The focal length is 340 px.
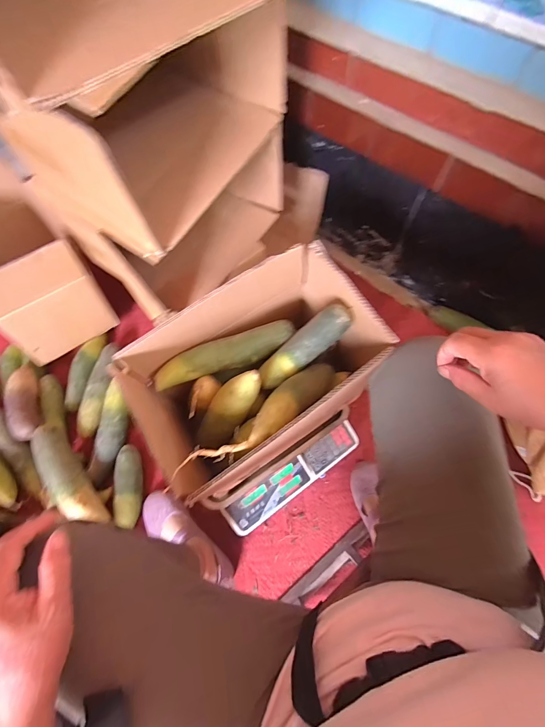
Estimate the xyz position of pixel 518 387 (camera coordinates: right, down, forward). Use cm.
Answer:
(20.1, 2.0, 27.6)

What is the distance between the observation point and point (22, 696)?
0.754 ft

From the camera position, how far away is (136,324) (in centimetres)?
91.0

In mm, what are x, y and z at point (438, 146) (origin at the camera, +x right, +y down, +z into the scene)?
(295, -383, 597)

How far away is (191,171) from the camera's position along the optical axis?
2.112 feet

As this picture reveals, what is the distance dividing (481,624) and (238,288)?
46.4 centimetres

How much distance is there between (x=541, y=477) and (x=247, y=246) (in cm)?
81.1

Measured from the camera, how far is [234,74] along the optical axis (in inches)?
21.52

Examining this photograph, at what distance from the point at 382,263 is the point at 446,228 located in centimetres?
17.8

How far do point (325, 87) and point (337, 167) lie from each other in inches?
6.56

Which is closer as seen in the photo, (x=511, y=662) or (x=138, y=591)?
(x=511, y=662)

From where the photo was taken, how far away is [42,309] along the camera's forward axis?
2.324 feet

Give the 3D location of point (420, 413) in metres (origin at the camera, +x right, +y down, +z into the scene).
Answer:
(0.172, 0.058, 0.393)

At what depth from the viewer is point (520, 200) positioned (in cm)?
57.1

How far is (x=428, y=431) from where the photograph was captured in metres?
0.382

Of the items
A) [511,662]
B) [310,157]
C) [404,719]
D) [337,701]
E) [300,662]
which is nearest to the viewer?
[404,719]

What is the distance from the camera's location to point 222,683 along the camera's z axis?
1.117 feet

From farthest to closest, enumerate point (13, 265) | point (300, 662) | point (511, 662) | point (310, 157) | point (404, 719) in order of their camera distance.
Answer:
point (310, 157) → point (13, 265) → point (300, 662) → point (511, 662) → point (404, 719)

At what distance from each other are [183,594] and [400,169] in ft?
2.590

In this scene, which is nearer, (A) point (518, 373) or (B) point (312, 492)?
(A) point (518, 373)

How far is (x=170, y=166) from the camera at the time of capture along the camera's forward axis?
0.641 metres

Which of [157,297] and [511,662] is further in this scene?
[157,297]

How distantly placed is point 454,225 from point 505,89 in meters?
0.310
